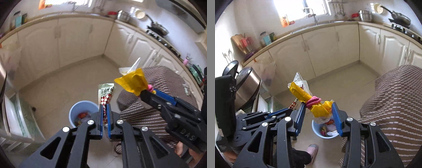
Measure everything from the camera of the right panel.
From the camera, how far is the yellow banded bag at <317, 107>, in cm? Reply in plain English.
Along the camera's viewing axis, the yellow banded bag at <317, 107> is 11.4 cm out.
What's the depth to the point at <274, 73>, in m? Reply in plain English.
Looking through the camera, the point at <274, 73> is about 0.893 m away.
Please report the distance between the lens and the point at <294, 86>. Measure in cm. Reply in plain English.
In this image, the depth of the point at <294, 86> is roughly 12.2 cm.
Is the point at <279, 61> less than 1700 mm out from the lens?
yes
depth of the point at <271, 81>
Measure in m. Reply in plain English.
The camera sees the point at <271, 81> at a depth of 0.879 m.
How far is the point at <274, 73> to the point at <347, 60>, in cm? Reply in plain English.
The distance from the point at <274, 73> to the point at <347, 60> is 111.1 cm.
